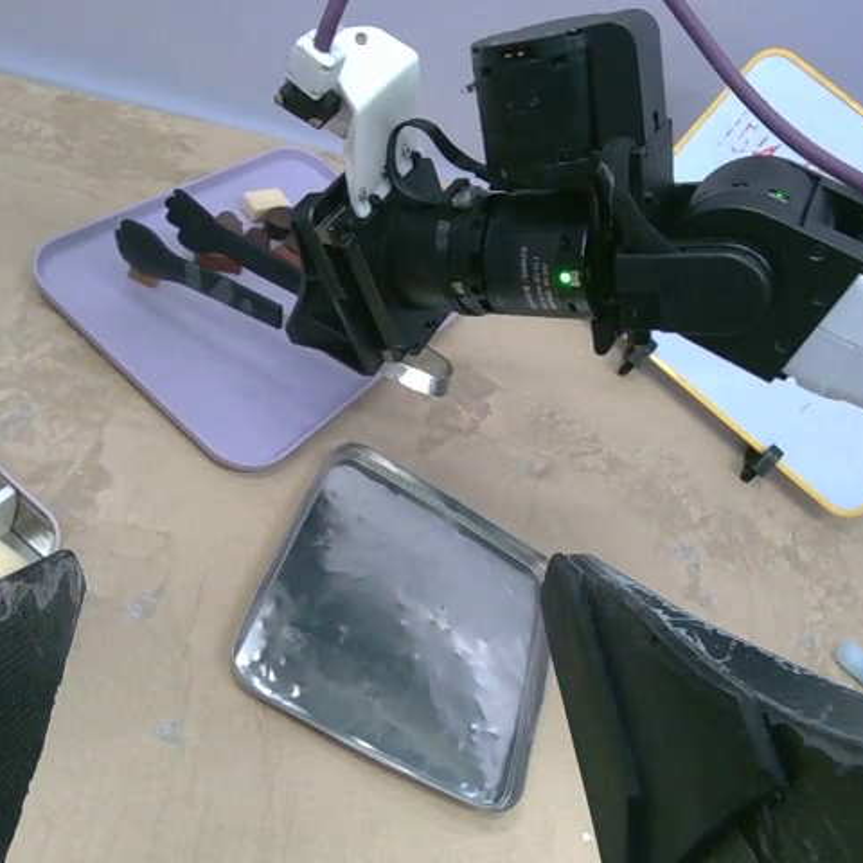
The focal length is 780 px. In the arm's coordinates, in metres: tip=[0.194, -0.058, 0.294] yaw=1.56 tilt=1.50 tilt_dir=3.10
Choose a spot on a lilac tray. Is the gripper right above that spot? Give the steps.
Lilac tray: at (249, 391)
Where the gripper would land: (116, 840)
Gap right in the image ≈ 0.033 m
Gap up in the image ≈ 0.282 m
Image right, in the arm's axes = (cos(yaw), sin(yaw)) = (cos(1.56), sin(1.56)) = (0.011, 1.000)
Image up, in the arm's axes = (-sin(yaw), cos(yaw)) = (-1.000, 0.011)
Move = gap right × image right + gap up × image up = 0.033 × (0.011, 1.000) + 0.282 × (-1.000, 0.011) = (-0.282, 0.036) m
New position = tip + move = (0.194, -0.058) + (-0.282, 0.036) = (-0.088, -0.022) m
Distance to move = √((-0.282)² + 0.036²) = 0.284 m
Lined up (within 0.02 m)? 0.284 ≥ 0.02, so no
